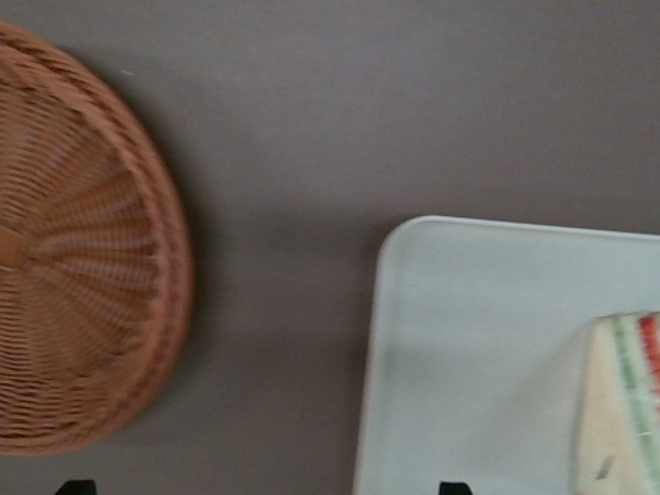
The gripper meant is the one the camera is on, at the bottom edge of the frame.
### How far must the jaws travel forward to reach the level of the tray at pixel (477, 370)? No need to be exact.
10in.

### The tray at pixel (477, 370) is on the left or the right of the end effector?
Right.

